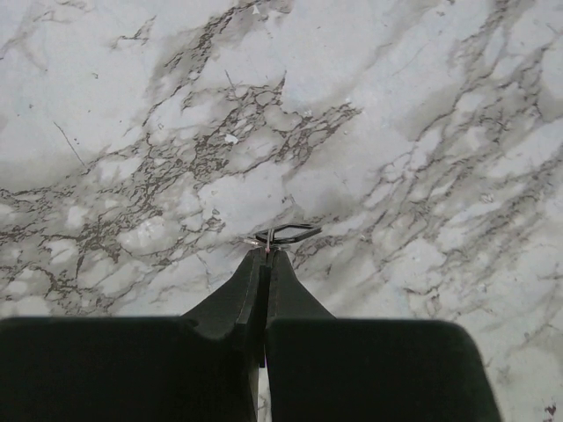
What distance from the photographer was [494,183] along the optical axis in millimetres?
256

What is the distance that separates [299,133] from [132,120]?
110mm

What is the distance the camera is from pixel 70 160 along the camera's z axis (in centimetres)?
21.9

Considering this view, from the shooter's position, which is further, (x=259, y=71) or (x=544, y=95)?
(x=544, y=95)

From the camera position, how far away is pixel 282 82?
23.2 cm

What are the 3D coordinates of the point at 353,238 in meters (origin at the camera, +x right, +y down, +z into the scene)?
(0.049, 0.017, 0.245)

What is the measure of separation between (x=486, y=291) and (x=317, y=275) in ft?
0.44

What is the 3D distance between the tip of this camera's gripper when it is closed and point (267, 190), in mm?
94

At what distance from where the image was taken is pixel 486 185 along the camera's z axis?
0.838 feet

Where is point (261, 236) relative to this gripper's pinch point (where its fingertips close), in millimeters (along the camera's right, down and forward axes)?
(-9, -5, 85)

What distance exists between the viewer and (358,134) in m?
0.24

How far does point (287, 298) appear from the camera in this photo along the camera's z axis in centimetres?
9.1

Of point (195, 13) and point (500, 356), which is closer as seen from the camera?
point (195, 13)

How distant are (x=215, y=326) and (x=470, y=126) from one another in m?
0.25

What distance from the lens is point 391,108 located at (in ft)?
0.80

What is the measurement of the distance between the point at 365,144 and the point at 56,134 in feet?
0.67

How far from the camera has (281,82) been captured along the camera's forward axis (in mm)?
232

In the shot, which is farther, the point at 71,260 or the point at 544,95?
the point at 544,95

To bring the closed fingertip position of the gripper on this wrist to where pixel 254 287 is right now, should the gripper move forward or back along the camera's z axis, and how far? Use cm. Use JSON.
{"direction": "back", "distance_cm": 4.9}

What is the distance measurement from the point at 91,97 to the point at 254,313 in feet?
0.67

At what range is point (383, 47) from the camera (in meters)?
0.24

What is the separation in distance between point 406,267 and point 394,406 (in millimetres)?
239

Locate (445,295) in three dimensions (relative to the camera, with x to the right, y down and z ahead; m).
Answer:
(0.121, 0.061, 0.257)

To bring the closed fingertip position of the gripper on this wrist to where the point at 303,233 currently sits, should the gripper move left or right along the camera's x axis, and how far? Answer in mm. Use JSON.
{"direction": "right", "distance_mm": 20}

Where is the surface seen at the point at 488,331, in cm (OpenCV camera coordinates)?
(15.8, 9.0, 26.4)
